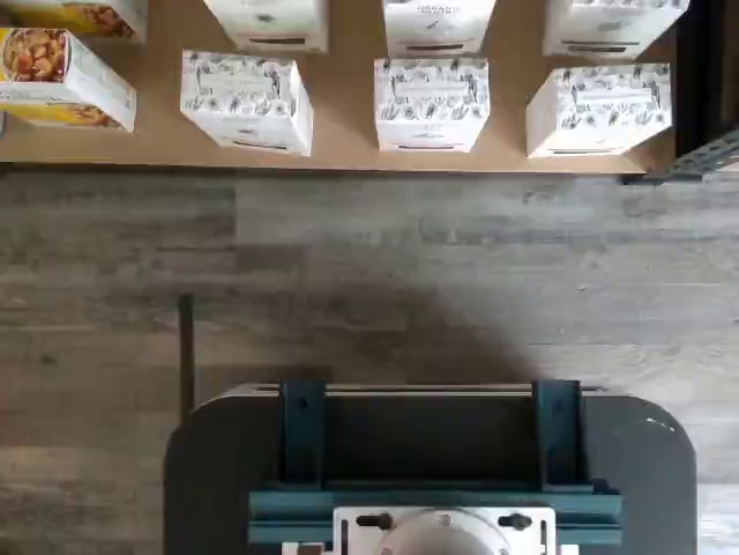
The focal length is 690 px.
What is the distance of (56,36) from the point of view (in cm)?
73.7

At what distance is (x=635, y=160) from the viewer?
926mm

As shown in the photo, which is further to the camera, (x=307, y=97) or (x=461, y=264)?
(x=461, y=264)

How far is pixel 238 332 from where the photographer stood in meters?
1.01

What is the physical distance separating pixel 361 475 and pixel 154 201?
0.56 meters

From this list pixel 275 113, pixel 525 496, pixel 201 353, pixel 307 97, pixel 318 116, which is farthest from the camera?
pixel 201 353

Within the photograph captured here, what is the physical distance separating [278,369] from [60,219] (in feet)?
1.26

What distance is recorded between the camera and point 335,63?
3.091ft

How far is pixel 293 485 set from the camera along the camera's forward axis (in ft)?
2.04

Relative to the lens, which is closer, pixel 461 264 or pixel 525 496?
pixel 525 496

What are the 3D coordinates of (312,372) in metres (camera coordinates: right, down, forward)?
(-0.097, 0.119, 1.005)

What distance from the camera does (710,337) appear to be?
38.92 inches

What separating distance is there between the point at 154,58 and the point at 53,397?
50.1 cm

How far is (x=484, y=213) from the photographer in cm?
100.0

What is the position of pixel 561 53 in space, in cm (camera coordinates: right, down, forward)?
(23.8, -30.8, 91.5)

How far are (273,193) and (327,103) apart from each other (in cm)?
15.6

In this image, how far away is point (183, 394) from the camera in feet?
3.32

